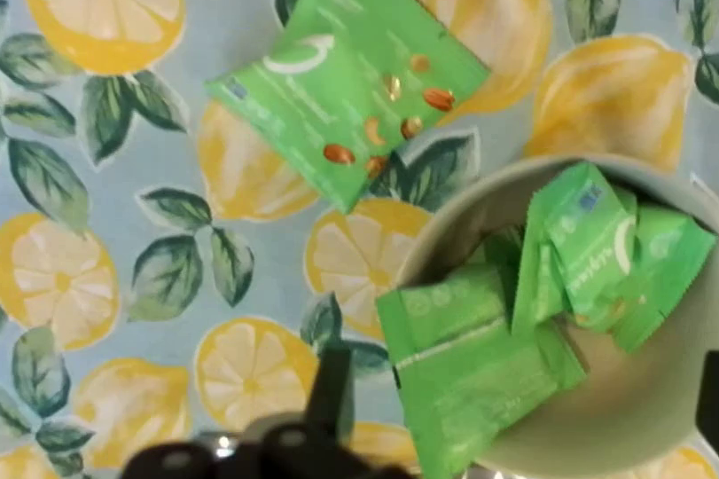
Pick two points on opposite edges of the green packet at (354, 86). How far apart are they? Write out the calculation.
Physical size ≈ 7.2 cm
Edge pixels: (287, 22), (408, 138)
Size in the image = √((408 - 287)² + (138 - 22)²) = 168 px
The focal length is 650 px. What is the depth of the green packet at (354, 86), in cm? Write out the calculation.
Depth = focal length · physical size / size in the image = 650 · 7.2 / 168 = 27.9 cm
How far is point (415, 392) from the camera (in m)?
0.271
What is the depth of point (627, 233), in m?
0.251
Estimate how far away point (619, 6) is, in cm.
27.6
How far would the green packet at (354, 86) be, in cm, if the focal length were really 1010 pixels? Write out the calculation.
Depth = focal length · physical size / size in the image = 1010 · 7.2 / 168 = 43.3 cm
